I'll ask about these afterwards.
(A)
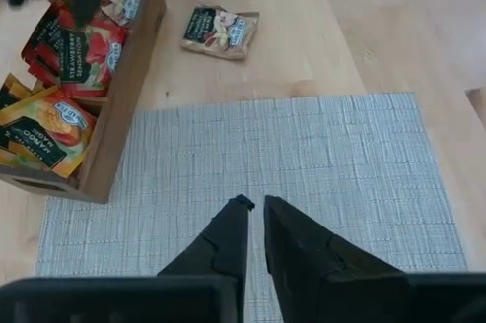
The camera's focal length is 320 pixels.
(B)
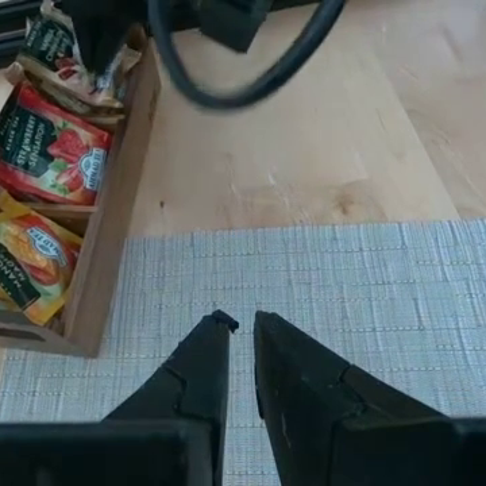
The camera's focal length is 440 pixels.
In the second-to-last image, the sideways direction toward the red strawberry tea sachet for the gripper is left.
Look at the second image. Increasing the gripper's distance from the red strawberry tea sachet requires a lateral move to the right.
